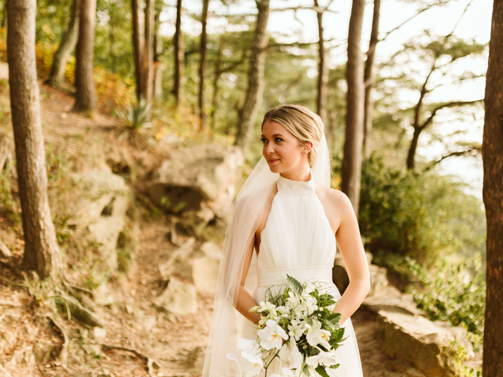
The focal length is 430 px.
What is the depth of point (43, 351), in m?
4.82
